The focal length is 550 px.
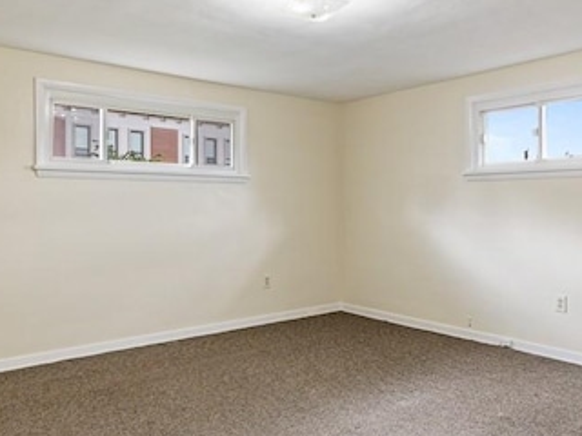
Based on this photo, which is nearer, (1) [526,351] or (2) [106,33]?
(2) [106,33]

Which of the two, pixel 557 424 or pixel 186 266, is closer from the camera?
pixel 557 424

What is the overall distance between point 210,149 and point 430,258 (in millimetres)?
2304

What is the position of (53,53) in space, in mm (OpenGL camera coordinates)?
(-1776, 1235, -4138)

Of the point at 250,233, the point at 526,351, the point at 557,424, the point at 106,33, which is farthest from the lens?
the point at 250,233

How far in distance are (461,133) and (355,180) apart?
4.52 feet

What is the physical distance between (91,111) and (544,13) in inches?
133

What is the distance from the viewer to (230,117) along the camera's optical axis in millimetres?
5254

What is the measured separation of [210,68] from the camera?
4.56m

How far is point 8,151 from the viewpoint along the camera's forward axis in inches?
158

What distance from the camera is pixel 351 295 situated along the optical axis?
605 cm

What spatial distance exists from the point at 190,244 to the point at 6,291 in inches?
59.7

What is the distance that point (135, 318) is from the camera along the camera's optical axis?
15.3 ft

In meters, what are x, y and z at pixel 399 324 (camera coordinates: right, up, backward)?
(1.06, -1.04, -5.45)

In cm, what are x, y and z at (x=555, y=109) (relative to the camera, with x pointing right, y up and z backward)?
(209, 86, -435)

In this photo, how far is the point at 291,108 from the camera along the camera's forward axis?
18.7 ft

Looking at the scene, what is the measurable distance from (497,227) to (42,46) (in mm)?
3811

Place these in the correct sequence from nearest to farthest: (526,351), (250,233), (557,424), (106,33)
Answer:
(557,424) < (106,33) < (526,351) < (250,233)

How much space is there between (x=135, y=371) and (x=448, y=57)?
329cm

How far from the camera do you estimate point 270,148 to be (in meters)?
5.53

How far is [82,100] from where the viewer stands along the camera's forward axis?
4406 millimetres

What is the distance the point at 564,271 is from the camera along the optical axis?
4.21 meters

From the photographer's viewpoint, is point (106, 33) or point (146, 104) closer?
point (106, 33)
